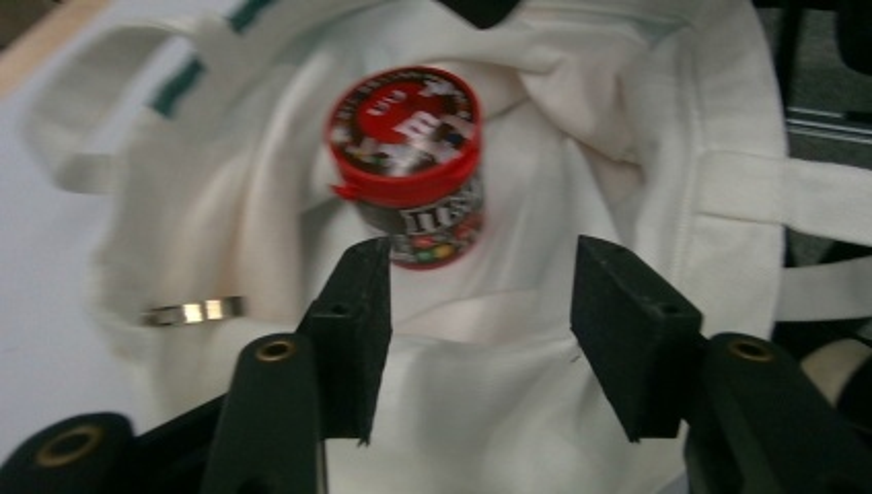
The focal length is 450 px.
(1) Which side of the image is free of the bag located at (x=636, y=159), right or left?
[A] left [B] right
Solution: A
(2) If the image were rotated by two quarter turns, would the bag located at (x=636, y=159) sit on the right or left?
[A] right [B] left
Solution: B
